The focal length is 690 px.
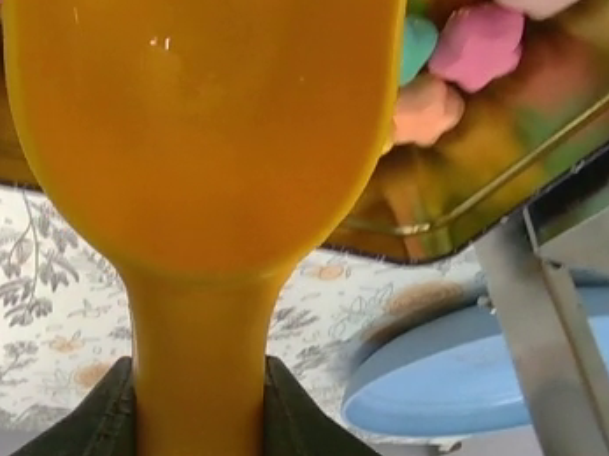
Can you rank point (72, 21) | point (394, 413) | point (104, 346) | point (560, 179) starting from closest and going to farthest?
point (72, 21) < point (560, 179) < point (104, 346) < point (394, 413)

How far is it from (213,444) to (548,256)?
11.4 centimetres

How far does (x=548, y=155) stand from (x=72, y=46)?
123 millimetres

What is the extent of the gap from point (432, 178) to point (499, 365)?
11.02 inches

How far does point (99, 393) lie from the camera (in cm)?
10.9

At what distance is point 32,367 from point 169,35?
11.93 inches

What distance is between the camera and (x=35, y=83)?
103 millimetres

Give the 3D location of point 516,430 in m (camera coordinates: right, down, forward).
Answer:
(0.184, 0.179, 0.622)

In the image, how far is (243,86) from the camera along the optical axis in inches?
4.34

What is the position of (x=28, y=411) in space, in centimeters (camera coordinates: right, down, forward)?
(-17.6, 11.7, 41.6)

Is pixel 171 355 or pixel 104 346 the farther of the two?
pixel 104 346

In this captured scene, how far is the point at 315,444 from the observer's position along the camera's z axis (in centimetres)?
9.1

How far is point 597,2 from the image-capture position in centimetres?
17.3

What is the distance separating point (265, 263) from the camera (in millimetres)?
113

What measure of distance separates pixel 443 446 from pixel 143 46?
64.2cm

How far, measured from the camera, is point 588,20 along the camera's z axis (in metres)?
0.175

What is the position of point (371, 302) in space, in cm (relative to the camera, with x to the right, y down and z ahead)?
(3.2, 3.8, 35.2)

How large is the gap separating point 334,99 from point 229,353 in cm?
4.4

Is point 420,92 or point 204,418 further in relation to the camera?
point 420,92

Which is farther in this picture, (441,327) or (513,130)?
(441,327)

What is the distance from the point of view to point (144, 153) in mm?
108

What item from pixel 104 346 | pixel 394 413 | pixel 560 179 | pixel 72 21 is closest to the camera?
pixel 72 21

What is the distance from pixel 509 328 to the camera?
194 mm
